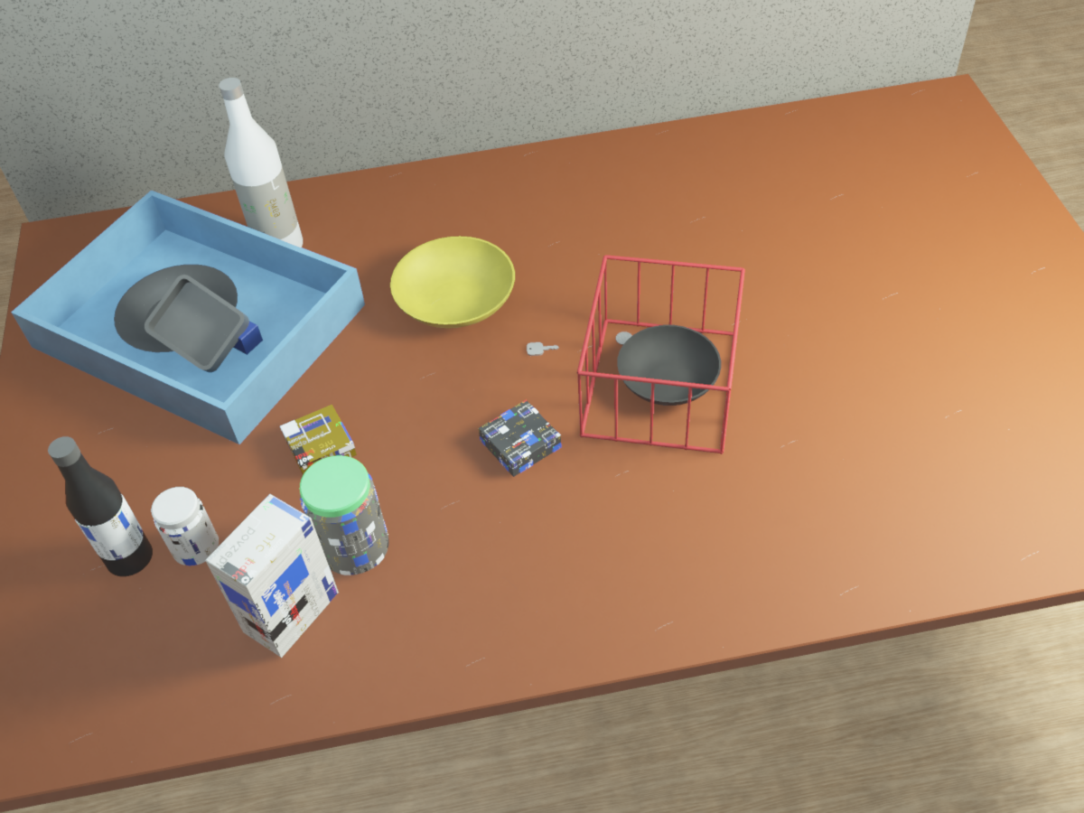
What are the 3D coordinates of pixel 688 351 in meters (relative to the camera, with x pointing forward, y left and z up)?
(1.626, -0.208, 0.077)

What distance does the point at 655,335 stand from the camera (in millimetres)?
1630

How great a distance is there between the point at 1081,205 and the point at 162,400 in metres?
2.482

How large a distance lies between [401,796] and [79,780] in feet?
3.042

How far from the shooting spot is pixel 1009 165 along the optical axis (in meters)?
1.862

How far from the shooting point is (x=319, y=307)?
163.3cm

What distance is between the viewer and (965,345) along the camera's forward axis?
1623mm

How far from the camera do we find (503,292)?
1711 millimetres

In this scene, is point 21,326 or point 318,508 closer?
point 318,508

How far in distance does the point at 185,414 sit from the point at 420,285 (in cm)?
39.6

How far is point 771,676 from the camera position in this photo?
7.333 feet

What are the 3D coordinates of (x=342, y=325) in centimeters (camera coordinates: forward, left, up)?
(170.3, 29.6, 12.0)

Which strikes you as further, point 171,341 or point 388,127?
point 388,127

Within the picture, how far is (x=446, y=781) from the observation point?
2.135 m

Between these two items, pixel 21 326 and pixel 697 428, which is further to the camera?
pixel 21 326

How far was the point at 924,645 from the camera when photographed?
2259mm

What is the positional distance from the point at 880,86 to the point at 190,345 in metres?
1.297
